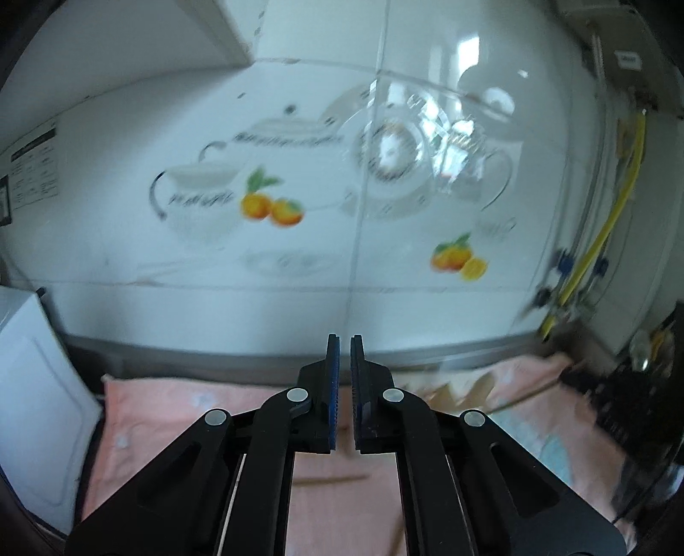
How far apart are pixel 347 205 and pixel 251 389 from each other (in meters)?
0.27

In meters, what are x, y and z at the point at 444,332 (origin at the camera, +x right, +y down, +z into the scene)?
(0.158, 0.088, 0.389)

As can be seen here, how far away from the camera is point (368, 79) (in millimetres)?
206

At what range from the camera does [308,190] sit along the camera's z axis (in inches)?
9.97

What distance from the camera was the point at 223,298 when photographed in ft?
0.96

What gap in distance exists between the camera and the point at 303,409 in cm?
7.3

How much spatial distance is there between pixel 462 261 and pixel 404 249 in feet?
0.30

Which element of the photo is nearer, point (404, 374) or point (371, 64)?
point (371, 64)

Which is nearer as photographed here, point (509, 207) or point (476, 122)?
point (476, 122)

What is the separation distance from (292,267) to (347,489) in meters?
0.31

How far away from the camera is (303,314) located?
32.5cm

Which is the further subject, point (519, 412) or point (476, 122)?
point (519, 412)

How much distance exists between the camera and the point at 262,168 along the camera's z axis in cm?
23.4

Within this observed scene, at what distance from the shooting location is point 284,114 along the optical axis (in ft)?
0.69

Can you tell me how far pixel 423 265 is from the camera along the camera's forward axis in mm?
320

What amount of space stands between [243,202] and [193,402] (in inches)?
11.90

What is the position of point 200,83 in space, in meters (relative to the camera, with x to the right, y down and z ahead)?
(-0.141, -0.188, 0.176)

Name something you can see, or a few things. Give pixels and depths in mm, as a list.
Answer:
- single chopstick [331,480]: 284 mm
